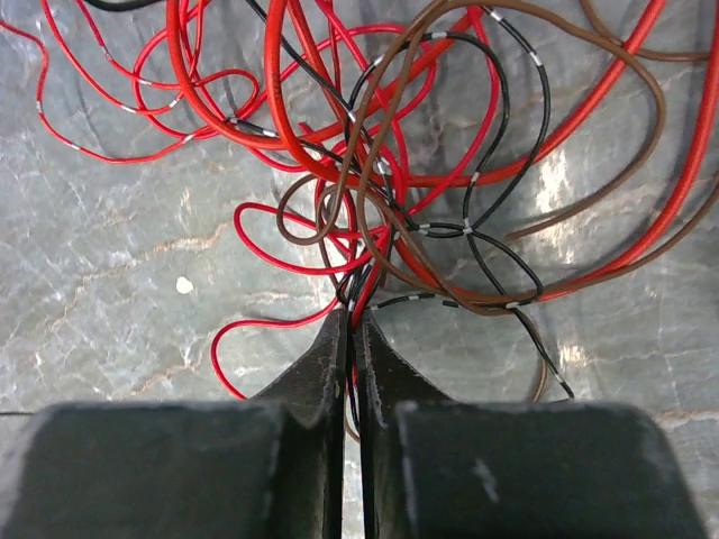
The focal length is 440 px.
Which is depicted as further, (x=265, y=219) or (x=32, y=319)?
(x=32, y=319)

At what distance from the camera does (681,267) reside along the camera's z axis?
4.75 inches

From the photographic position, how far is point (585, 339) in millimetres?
134

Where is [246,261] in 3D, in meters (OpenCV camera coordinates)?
(-0.040, -0.003, 0.157)

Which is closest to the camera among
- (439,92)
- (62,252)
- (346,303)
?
(439,92)

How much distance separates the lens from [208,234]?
0.158m

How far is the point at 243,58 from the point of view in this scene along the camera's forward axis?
13.4 centimetres

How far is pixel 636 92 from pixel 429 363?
9.9 cm

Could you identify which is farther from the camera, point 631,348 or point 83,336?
point 83,336

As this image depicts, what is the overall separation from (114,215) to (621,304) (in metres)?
0.178

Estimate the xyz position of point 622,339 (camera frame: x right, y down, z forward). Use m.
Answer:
(0.080, 0.021, 0.131)

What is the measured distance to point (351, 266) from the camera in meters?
0.139

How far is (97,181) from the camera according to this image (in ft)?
0.536

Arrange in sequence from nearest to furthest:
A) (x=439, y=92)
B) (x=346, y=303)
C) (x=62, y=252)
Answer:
(x=439, y=92)
(x=346, y=303)
(x=62, y=252)

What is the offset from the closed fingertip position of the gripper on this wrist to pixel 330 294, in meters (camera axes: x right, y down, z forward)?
(-0.007, -0.010, 0.003)

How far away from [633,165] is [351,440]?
10.1 cm

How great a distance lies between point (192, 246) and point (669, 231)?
0.498 ft

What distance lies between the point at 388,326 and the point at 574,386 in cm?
6.3

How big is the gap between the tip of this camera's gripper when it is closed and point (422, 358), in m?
0.028

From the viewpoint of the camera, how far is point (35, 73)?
0.155 m

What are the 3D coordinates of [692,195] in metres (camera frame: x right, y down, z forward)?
(0.088, -0.020, 0.115)

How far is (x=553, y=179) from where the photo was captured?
0.122 meters

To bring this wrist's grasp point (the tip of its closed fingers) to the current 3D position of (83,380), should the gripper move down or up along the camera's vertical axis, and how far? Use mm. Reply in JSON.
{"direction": "down", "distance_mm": 33}

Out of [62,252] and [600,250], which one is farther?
[62,252]

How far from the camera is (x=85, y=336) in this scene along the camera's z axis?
0.628 ft

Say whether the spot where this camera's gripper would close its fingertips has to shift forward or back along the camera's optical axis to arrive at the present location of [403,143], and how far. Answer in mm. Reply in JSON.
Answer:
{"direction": "back", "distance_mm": 24}

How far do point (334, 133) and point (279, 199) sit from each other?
3.4cm
